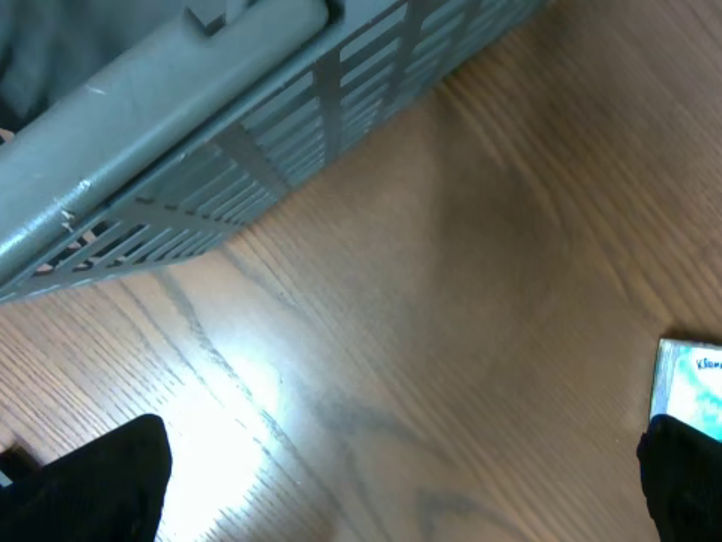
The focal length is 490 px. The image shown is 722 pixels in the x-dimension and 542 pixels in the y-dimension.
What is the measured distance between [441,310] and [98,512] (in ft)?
0.948

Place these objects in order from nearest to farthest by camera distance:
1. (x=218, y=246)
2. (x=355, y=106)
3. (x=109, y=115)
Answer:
(x=109, y=115) → (x=355, y=106) → (x=218, y=246)

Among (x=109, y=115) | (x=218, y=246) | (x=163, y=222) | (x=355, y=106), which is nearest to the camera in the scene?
(x=109, y=115)

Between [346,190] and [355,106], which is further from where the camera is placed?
[346,190]

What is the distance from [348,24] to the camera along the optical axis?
0.122m

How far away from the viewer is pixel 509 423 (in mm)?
354

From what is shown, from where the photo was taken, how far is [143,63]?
0.112m

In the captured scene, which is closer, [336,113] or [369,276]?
[336,113]

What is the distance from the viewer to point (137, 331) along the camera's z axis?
35.2 cm

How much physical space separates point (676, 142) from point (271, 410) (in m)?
0.366

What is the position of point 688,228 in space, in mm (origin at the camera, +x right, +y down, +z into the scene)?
(254, -33, 358)

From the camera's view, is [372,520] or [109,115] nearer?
[109,115]

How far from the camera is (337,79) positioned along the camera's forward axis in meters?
0.163

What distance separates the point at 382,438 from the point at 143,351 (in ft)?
0.587

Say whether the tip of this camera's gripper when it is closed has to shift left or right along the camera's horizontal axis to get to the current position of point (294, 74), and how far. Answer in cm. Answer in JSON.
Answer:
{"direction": "left", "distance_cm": 2.4}

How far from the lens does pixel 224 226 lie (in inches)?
11.40

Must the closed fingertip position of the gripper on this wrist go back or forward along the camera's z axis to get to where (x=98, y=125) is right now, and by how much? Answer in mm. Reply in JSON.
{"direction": "forward", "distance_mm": 18}

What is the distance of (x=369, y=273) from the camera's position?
354 mm

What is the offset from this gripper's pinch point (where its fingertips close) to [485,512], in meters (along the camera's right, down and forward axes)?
(0.085, 0.144, 0.257)

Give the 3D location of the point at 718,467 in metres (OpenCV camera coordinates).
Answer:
(0.053, 0.029, 0.067)

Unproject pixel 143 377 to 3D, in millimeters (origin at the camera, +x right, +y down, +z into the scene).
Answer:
(-150, 74, 351)

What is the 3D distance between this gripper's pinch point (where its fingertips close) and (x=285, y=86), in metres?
0.096

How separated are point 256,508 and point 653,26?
18.45 inches

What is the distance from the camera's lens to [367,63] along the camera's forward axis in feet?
0.562

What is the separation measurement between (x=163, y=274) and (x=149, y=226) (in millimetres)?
178

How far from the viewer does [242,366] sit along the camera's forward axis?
35.2 centimetres

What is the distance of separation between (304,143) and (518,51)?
0.730ft
